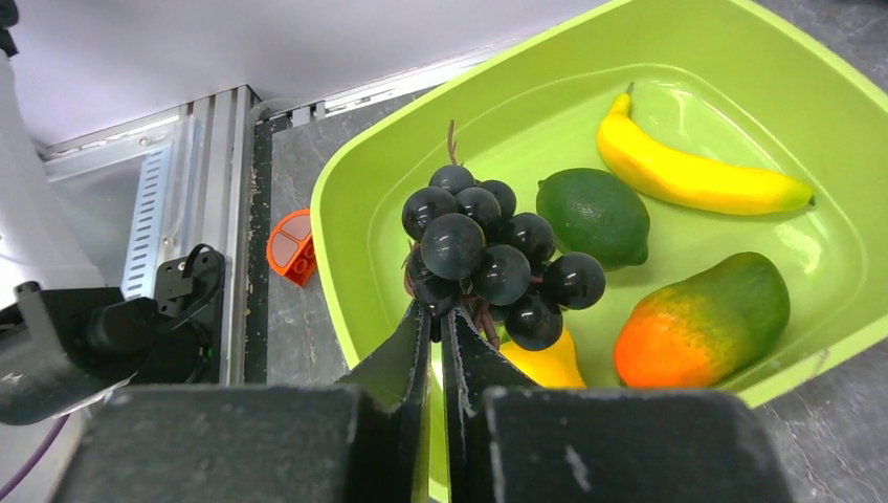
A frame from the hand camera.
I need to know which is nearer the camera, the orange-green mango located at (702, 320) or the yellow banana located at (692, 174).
orange-green mango
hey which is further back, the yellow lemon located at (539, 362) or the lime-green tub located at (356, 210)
lime-green tub
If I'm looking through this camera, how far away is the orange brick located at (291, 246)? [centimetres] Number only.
38.3
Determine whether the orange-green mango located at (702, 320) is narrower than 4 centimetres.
no
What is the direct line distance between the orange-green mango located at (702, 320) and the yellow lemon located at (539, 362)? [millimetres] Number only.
97
